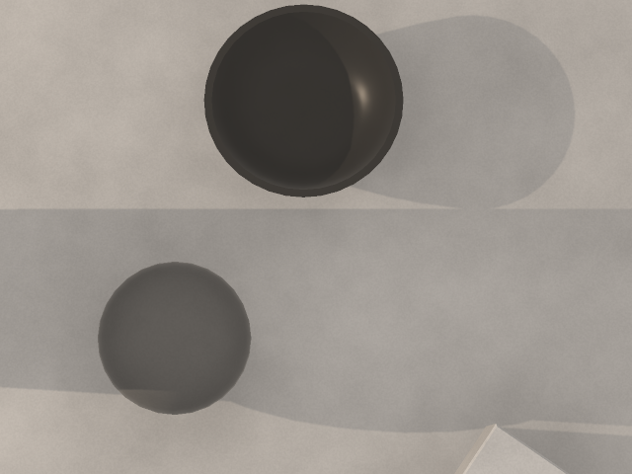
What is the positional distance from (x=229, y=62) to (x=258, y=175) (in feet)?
0.154

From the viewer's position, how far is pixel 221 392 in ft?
1.619

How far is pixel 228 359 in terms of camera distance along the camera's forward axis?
486mm

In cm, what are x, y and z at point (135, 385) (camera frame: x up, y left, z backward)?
(-5.3, 6.4, -48.3)

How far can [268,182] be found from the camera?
0.518 meters

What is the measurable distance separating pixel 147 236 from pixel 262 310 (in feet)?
0.179

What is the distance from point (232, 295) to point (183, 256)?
0.049 m

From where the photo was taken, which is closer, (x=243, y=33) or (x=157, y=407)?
(x=157, y=407)

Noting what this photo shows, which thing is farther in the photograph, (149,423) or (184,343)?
(149,423)

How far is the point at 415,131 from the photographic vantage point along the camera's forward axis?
0.546 m

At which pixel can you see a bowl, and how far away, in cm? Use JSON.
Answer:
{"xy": [303, 101], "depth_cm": 54.4}

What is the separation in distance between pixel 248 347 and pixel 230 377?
1.4 centimetres

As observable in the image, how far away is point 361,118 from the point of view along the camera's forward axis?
1.775 feet

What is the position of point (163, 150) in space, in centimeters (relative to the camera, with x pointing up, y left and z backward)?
(3.5, 6.2, -54.5)

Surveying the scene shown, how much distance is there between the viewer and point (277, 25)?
53.4 centimetres

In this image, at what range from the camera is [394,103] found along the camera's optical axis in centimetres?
52.4

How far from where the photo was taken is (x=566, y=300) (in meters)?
0.534
